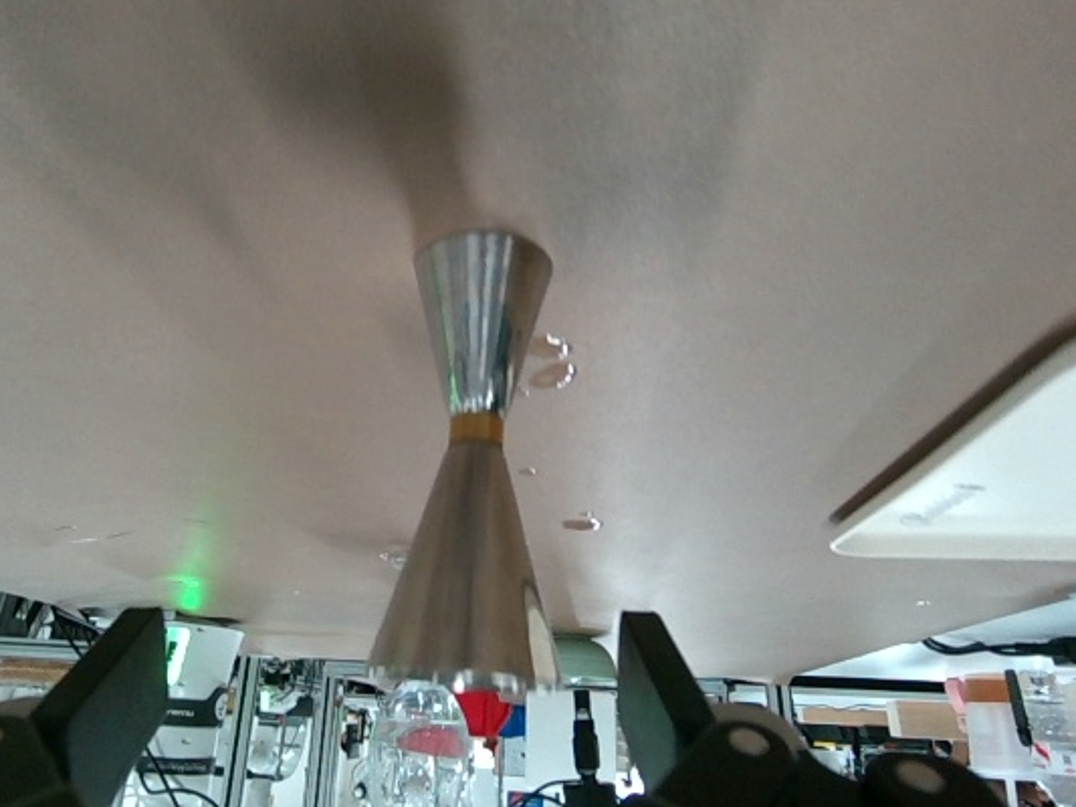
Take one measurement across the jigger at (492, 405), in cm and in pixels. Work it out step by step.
True size ≈ 11.7 cm
Edges: (460, 688), (513, 233)
Size in the image = √((513 - 460)² + (688 - 233)²) = 458 px
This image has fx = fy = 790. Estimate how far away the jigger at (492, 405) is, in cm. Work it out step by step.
Distance from the camera = focal length × true size / size in the image = 790 × 11.7 / 458 = 20.2 cm
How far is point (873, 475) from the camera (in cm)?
38.3
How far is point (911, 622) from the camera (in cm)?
83.2
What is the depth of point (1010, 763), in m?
1.33
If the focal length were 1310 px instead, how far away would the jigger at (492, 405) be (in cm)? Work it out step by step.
Distance from the camera = focal length × true size / size in the image = 1310 × 11.7 / 458 = 33.5 cm
